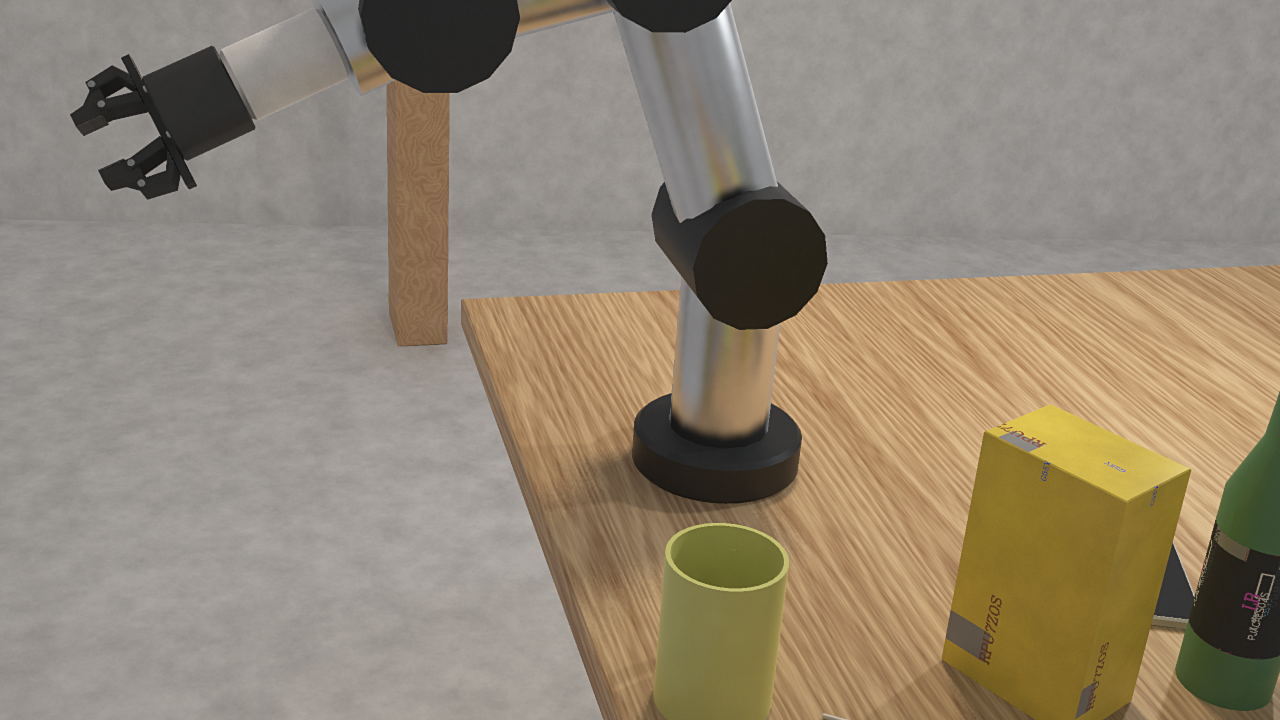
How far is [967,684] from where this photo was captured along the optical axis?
0.920 metres

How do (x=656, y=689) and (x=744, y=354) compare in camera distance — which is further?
(x=744, y=354)

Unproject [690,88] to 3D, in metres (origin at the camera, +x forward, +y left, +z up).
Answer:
(0.979, -0.034, 0.183)

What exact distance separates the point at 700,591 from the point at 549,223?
2.818 metres

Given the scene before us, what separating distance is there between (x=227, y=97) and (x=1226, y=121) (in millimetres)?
3305

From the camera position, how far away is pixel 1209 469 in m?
1.204

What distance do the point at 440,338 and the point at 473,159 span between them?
0.710 meters

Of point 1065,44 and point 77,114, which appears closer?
point 77,114

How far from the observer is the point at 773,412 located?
3.840 ft

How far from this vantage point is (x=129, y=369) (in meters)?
2.757

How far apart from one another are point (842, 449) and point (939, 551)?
15.8 centimetres

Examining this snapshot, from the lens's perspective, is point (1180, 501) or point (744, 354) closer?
point (1180, 501)

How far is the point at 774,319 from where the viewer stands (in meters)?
1.053

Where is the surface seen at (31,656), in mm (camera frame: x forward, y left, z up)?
(1965, 825, -402)

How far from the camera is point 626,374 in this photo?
1.297 metres

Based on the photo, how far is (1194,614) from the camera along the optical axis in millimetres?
920

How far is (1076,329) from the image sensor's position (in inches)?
57.38
